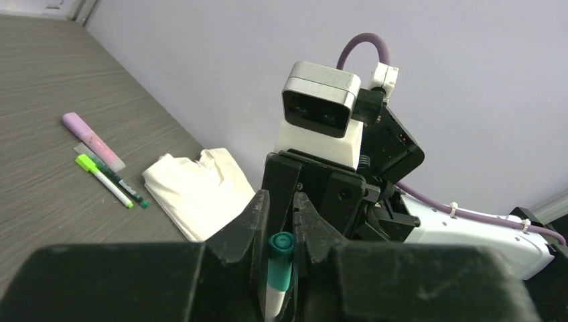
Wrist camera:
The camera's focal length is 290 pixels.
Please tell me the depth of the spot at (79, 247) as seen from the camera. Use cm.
3.4 cm

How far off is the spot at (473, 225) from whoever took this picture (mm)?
318 mm

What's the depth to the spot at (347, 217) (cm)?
17.3 cm

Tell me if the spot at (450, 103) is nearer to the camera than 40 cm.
Nope

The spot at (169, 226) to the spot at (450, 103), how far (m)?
0.578 m

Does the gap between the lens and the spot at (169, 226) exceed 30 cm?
Yep

